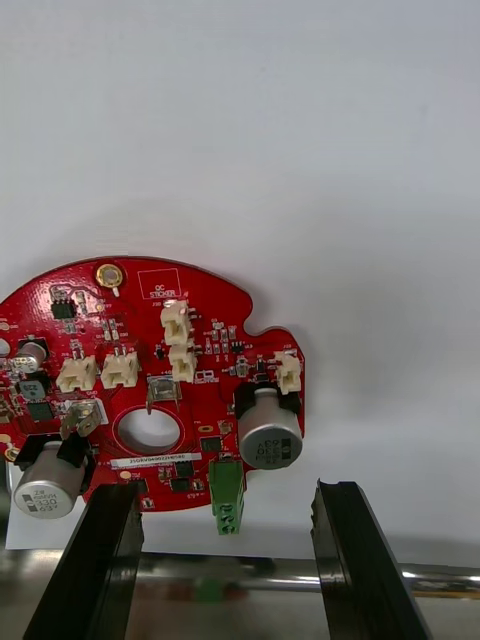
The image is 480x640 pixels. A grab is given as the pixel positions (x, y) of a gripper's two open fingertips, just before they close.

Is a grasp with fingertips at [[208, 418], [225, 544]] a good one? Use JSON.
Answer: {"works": false, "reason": "blocked"}

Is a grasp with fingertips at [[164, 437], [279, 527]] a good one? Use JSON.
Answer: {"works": true}

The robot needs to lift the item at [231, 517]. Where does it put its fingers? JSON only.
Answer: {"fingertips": [[177, 490], [279, 485]]}

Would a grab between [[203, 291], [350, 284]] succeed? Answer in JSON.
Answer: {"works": false, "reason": "misses"}

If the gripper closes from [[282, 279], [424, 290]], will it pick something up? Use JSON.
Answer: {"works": false, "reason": "misses"}

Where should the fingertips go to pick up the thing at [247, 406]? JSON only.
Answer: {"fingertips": [[194, 399], [334, 402]]}

